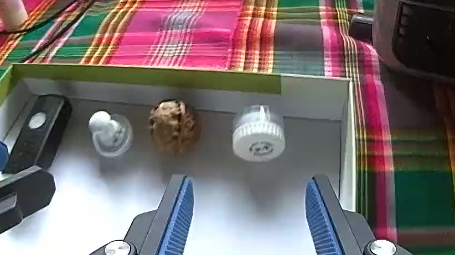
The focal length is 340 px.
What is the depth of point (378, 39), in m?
0.206
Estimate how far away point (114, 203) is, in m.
0.172
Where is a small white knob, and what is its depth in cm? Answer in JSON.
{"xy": [109, 133], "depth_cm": 18.1}
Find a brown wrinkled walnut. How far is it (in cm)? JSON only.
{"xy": [174, 126], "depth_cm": 17.4}
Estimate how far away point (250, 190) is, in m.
0.171
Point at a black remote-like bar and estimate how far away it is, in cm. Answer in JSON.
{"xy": [39, 137], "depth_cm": 18.0}
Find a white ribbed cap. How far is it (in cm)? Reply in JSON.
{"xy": [258, 140], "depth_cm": 16.6}
